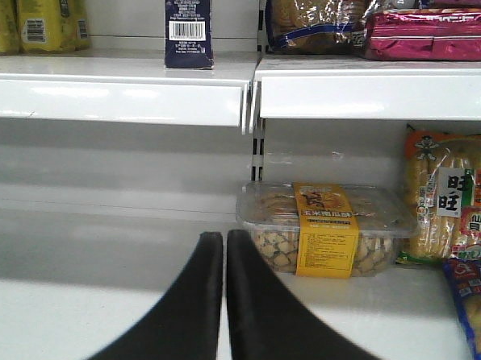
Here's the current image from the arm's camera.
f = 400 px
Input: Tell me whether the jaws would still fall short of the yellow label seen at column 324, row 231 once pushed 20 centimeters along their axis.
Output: Yep.
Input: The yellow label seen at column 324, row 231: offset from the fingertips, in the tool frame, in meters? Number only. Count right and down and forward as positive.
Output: (+0.132, +0.200, +0.343)
